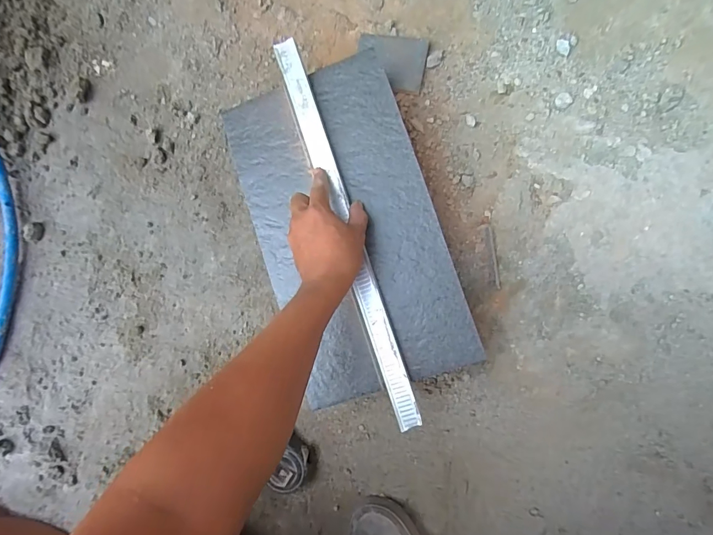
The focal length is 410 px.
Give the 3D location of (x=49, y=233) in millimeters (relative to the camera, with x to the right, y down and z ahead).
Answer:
(-527, -59, 716)

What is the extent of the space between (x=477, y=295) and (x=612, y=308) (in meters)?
0.16

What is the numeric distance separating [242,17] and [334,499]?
2.430 ft

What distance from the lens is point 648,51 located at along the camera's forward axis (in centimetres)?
50.4

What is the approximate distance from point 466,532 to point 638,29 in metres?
0.68

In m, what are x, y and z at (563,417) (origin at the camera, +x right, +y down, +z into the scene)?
(0.260, 0.188, 0.521)

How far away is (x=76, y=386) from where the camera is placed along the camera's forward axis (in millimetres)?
681

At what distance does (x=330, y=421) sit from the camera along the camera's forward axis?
0.59 m

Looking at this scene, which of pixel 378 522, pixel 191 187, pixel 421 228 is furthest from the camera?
pixel 191 187

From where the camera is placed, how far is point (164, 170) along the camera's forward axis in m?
0.67

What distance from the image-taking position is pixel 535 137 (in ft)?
1.74

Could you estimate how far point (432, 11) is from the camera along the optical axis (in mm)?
572

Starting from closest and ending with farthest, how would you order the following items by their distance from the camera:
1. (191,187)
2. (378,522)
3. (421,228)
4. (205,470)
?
(205,470) < (421,228) < (378,522) < (191,187)

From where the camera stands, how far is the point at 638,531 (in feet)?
1.68

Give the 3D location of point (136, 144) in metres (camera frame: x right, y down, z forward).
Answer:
(-0.363, -0.204, 0.685)

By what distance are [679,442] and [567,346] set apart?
16.9cm

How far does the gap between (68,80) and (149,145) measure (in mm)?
199

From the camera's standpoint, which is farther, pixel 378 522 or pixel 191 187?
pixel 191 187

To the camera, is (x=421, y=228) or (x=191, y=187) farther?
(x=191, y=187)

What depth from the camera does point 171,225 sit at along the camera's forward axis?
666 millimetres

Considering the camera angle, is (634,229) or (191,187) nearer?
(634,229)

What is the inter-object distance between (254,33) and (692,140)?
62.2 cm

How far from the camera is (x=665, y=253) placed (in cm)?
49.5
